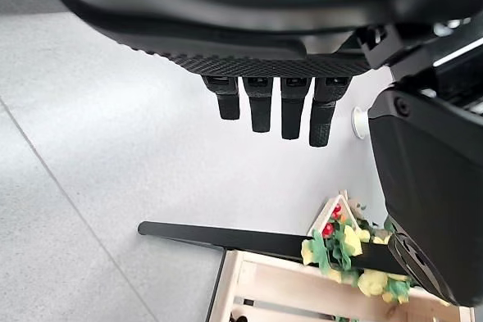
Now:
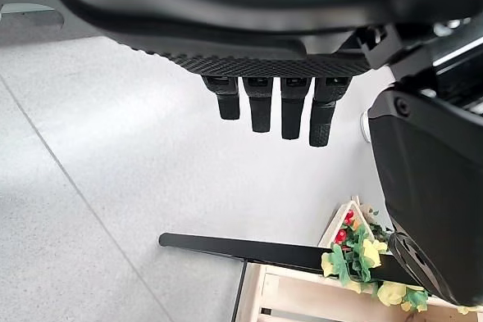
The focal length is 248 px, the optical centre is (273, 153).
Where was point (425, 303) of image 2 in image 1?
[406, 294]
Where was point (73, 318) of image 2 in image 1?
[43, 306]
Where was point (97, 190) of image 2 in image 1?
[72, 174]
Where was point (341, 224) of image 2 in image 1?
[328, 217]
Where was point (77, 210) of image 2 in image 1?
[49, 195]
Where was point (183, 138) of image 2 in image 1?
[167, 124]
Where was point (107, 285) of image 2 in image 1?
[81, 273]
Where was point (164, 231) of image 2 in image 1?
[144, 219]
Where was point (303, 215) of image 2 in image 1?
[290, 208]
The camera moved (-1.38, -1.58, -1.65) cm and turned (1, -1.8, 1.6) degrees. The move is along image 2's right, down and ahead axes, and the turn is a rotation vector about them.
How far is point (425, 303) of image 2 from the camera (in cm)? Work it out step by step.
Same point in image 1: (406, 294)
Lens distortion: small
With the camera's turn undone = (406, 294) rotated by (-1, 1.8, -1.6) degrees = (422, 298)
Shift in y = 298 - 303 = -5 px, too small to triangulate
Depth by eye ~ 29.9 cm
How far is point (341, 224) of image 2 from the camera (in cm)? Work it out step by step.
Same point in image 1: (328, 217)
Lens distortion: small
With the camera's turn undone = (328, 217) rotated by (-1, 1.8, -1.6) degrees = (338, 220)
Shift in y = 220 - 224 = -4 px, too small to triangulate
Depth by eye ~ 133.4 cm
